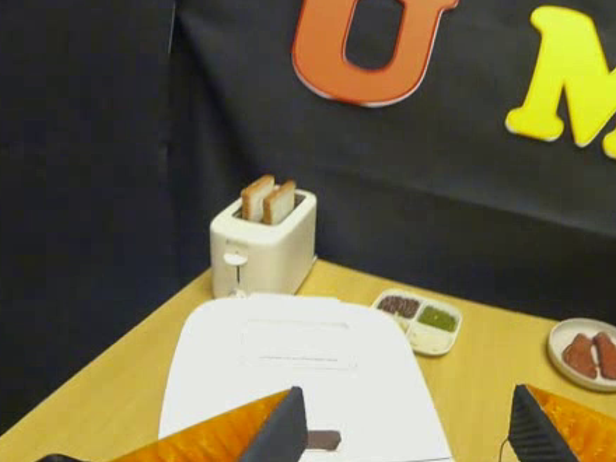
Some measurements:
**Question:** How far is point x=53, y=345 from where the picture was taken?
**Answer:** 78.9 cm.

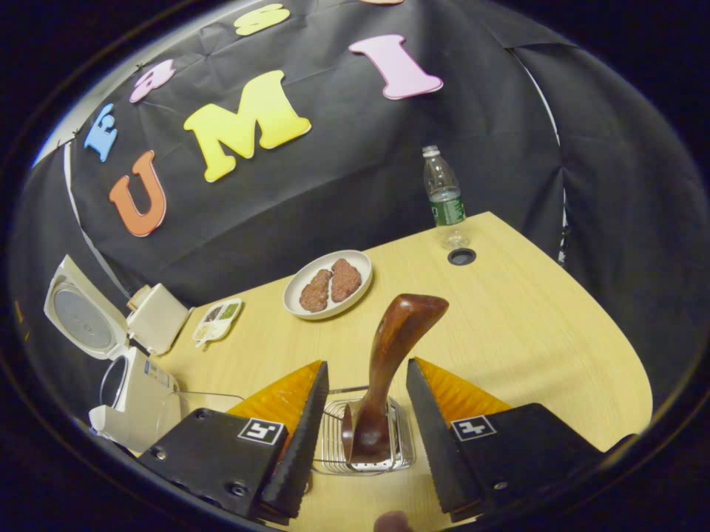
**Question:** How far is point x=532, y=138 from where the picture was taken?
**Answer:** 45.9 cm.

